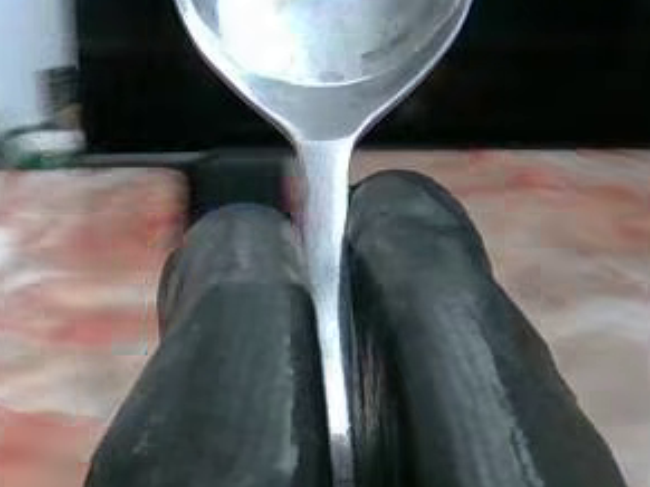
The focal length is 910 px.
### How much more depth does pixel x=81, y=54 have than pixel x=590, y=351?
Pixel x=81, y=54 is 41.3 cm farther back.

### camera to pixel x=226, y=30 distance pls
11.3 cm from the camera.

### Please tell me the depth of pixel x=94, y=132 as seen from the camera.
It's about 90.1 cm away.

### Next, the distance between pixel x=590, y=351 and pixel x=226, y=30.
40.1 cm or so.

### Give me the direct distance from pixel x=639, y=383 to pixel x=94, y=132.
Estimated: 62.2 cm.

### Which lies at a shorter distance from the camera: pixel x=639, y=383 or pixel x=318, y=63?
Pixel x=318, y=63 sits closer.

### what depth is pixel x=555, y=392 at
7.4 cm or so.

